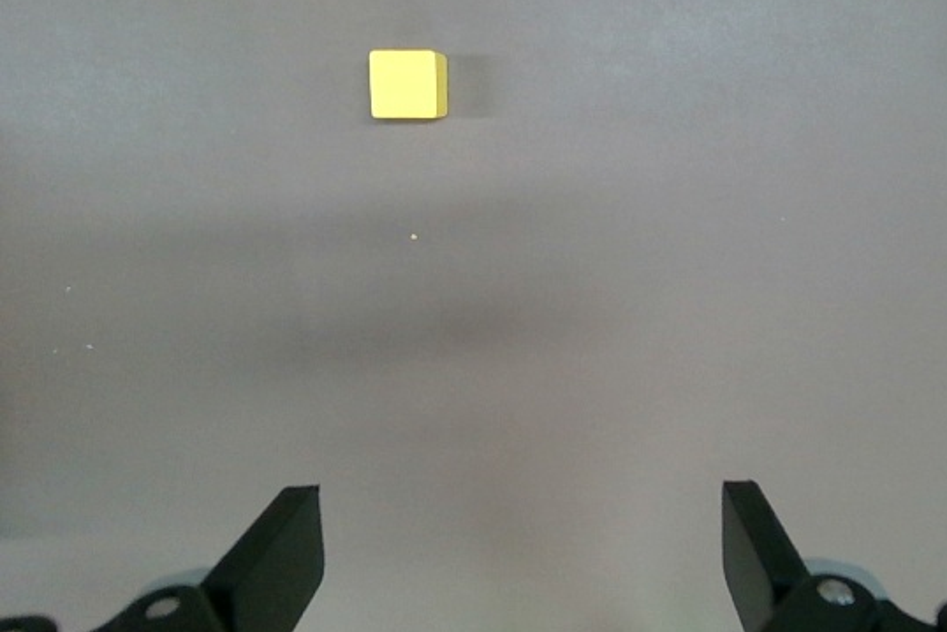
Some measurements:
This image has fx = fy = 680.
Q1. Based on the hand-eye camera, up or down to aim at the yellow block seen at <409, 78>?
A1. up

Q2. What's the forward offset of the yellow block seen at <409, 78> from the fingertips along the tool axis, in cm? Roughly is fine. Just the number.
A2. 36

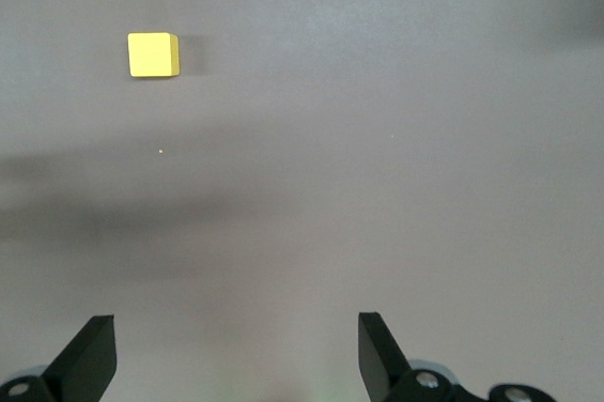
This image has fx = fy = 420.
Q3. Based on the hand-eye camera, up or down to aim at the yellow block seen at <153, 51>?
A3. up

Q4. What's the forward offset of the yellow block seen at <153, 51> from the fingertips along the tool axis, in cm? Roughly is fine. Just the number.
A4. 34

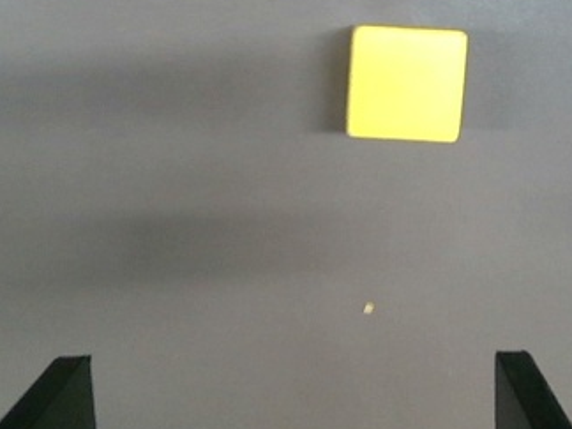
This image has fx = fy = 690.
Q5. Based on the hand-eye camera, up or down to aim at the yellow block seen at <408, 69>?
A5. up

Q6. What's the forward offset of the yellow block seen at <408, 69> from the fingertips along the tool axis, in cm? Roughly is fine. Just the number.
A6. 14

